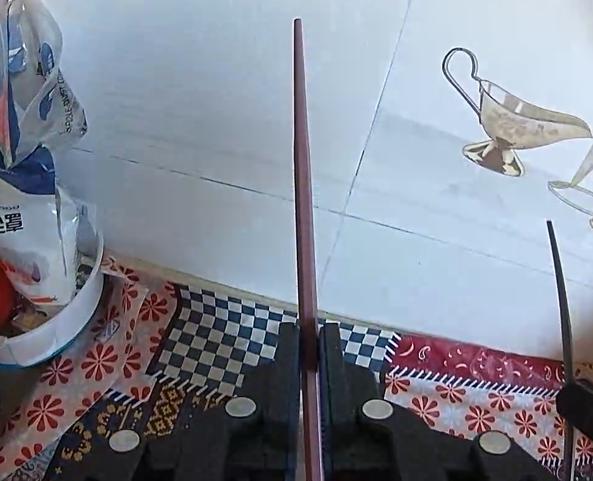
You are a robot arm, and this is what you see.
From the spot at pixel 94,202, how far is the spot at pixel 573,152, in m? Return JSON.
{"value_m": 0.448}
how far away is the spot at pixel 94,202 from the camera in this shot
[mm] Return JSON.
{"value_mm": 357}
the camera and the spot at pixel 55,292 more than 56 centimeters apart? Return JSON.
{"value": false}
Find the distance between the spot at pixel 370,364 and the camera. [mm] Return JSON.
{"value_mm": 395}
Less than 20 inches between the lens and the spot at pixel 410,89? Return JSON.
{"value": true}
